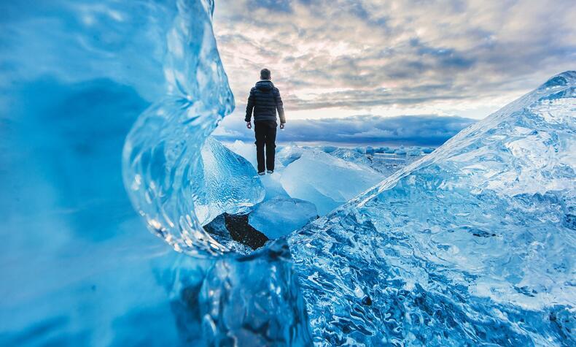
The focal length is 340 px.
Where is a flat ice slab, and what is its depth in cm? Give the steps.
Position in the image: (281, 216)
Edges: (248, 222), (316, 210)
Size in the image = sqrt((316 - 248)^2 + (222 - 210)^2) = 69 px
Physical size ≈ 77.1 cm
Depth = focal length * physical size / size in the image = 340 * 77.1 / 69 = 379.9 cm
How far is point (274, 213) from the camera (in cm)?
375.9
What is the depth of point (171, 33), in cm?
179.3
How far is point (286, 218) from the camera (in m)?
3.710
